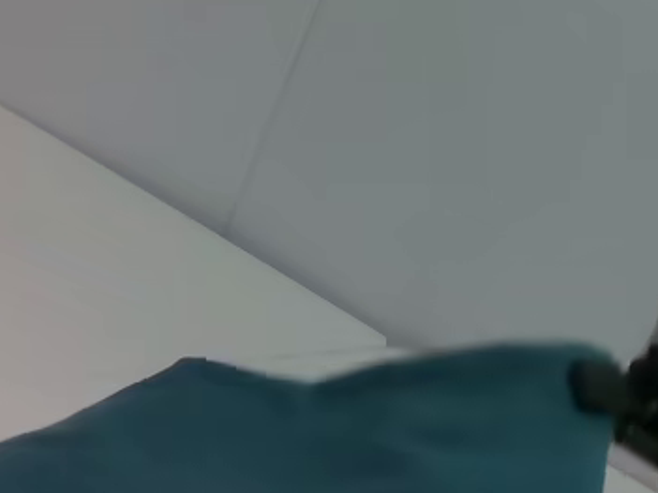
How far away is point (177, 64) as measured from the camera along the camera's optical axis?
1.058 metres

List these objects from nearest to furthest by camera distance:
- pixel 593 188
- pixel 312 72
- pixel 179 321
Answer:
pixel 179 321 → pixel 593 188 → pixel 312 72

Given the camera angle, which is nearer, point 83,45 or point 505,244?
point 505,244

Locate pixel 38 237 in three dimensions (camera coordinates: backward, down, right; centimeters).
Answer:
(-79.8, -0.7, -20.0)

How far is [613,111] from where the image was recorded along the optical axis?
0.851m

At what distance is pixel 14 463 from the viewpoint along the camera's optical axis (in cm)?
45.8

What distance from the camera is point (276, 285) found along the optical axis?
0.943 metres

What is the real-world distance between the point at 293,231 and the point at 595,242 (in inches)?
10.68

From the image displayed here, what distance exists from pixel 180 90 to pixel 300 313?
28.0cm

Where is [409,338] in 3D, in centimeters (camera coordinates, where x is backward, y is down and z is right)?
(-93.8, 7.5, 6.6)

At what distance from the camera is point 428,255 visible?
931mm

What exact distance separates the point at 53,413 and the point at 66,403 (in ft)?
0.052

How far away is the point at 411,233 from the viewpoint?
939 mm

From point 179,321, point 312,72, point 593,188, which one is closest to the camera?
point 179,321

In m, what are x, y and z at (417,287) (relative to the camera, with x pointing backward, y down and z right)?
(-0.936, 0.034, 0.072)

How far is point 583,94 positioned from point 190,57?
0.378 metres

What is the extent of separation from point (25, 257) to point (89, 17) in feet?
1.400

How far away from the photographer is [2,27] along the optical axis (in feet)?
3.780

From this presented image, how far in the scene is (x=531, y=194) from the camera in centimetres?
88.5

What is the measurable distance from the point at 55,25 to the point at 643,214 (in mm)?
607

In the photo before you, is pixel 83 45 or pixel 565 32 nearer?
pixel 565 32

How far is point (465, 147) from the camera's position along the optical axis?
0.914 m

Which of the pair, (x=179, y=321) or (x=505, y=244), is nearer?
(x=179, y=321)
